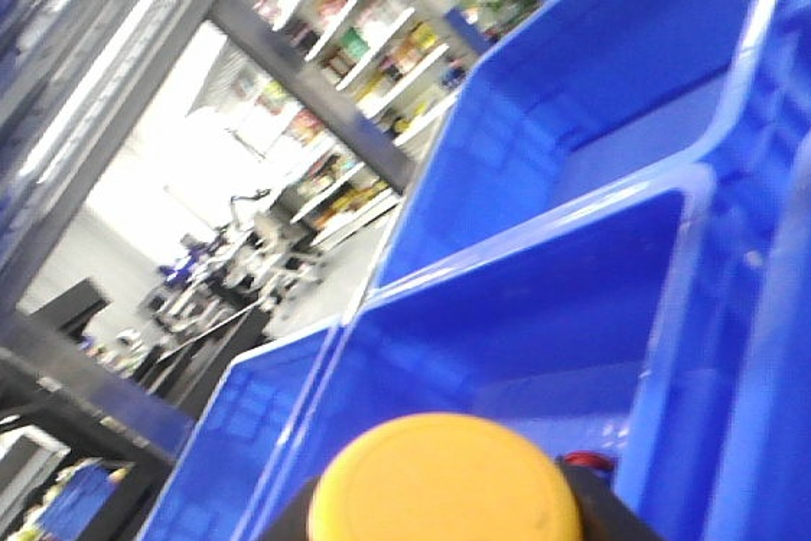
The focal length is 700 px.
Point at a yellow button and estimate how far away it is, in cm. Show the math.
Location: (443, 522)
Opposite edges: (309, 534), (580, 534)
Span in the image = 580 − 309 = 271 px
Physical span ≈ 3.5 cm
Depth = focal length × physical span / span in the image = 700 × 3.5 / 271 = 9.0 cm
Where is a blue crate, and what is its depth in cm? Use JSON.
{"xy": [803, 537], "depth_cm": 24.9}
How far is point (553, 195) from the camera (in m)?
0.818
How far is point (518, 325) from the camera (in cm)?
59.7
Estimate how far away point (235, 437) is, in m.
1.052
